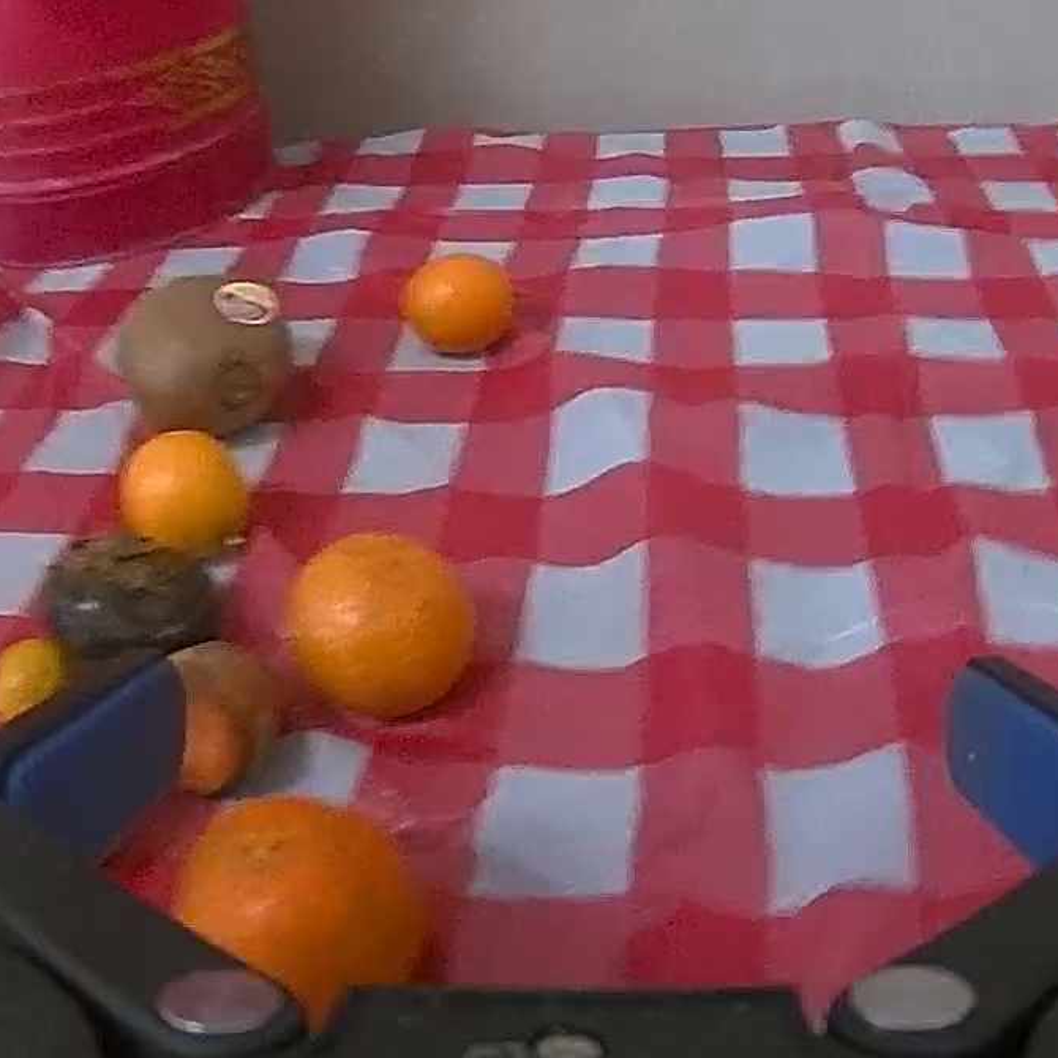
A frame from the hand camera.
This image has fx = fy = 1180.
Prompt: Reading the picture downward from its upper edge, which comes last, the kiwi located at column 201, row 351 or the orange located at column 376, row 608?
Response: The orange

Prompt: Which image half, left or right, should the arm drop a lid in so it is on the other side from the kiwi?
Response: Right

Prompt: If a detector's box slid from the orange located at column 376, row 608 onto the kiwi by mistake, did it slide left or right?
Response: Left

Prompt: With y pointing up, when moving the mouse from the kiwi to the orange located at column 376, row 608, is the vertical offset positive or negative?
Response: Negative

